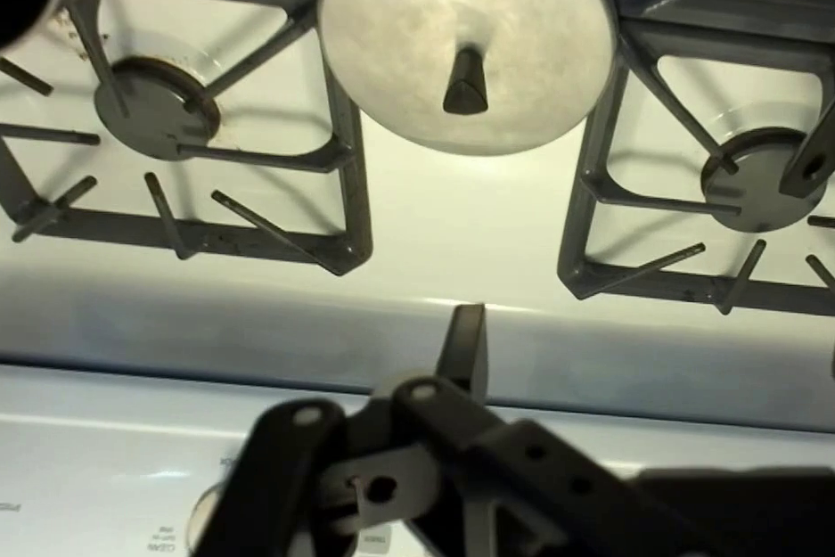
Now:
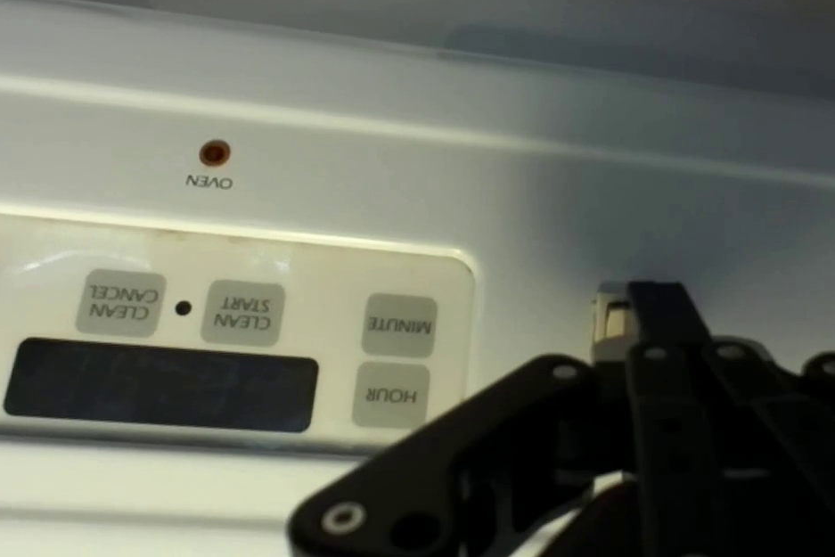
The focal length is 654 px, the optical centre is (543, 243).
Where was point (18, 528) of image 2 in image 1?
out of view
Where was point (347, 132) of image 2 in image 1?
hidden
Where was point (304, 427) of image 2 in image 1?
out of view
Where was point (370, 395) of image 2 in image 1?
out of view
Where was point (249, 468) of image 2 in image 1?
out of view
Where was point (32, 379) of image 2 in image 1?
out of view
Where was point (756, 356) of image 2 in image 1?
on the gripper
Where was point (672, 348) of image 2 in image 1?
on the gripper
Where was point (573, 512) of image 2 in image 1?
on the gripper
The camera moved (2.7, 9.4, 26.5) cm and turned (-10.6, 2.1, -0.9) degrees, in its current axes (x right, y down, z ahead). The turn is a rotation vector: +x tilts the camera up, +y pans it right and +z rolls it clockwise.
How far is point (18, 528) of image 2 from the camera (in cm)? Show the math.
In image 1: out of view, so can't triangulate
Depth by eye ≈ 14.9 cm
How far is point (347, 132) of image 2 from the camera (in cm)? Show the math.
In image 1: hidden, so can't triangulate
Depth by eye ≈ 18.2 cm
